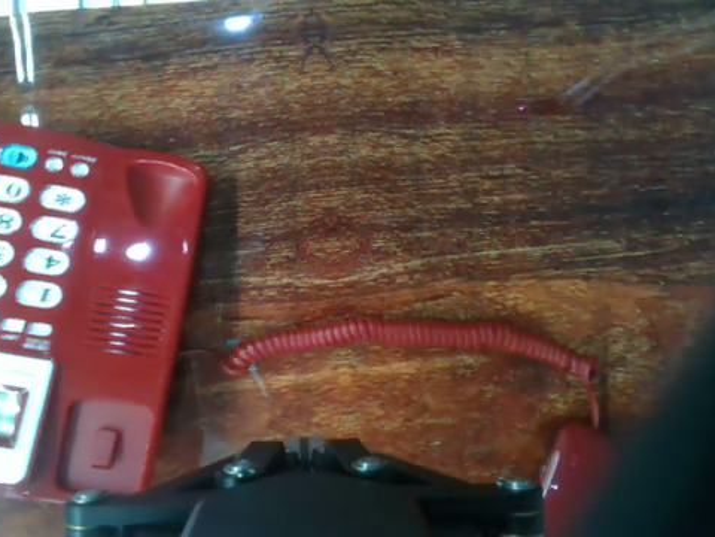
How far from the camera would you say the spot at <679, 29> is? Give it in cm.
It's about 45.4 cm away.
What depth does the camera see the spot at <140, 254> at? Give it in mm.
Close to 384 mm.
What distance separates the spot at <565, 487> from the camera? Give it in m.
I'd say 0.440 m.
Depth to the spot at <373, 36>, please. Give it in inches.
Maybe 16.9 in.
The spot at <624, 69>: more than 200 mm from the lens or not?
yes
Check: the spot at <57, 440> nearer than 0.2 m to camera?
no
